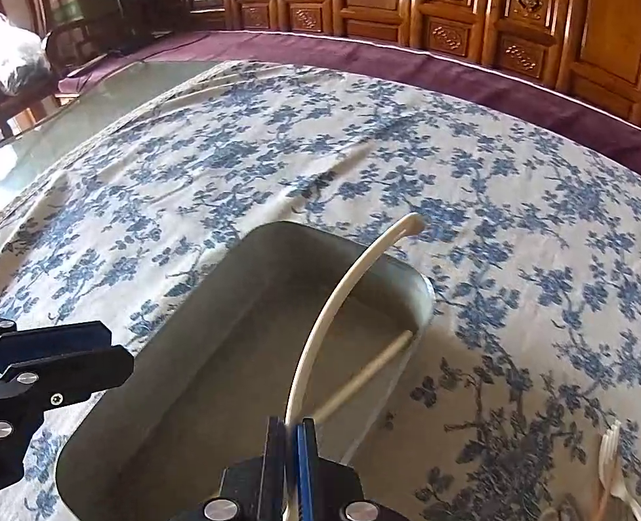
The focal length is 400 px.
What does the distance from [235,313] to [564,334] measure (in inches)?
9.20

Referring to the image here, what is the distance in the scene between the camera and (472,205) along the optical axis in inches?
13.79

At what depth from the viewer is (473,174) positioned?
386mm

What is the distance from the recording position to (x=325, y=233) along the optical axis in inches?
9.70

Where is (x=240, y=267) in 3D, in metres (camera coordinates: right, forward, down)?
(-0.050, 0.250, 0.004)

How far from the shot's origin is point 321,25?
120.1 cm

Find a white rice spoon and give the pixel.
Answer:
[338,296]

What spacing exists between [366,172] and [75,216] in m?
0.31

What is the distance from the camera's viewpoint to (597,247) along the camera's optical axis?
1.032 feet

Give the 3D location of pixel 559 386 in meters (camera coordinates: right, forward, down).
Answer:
(0.160, 0.224, 0.075)

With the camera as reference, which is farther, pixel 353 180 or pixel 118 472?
pixel 353 180

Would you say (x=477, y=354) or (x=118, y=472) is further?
(x=477, y=354)

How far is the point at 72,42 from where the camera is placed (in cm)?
125.2

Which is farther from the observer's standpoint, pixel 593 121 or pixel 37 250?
pixel 593 121

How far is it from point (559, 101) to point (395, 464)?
0.98 m

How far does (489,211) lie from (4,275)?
1.565 ft

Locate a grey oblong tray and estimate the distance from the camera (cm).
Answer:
[174,375], 22.2 cm

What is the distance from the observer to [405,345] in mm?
246

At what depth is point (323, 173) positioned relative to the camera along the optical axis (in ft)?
1.26
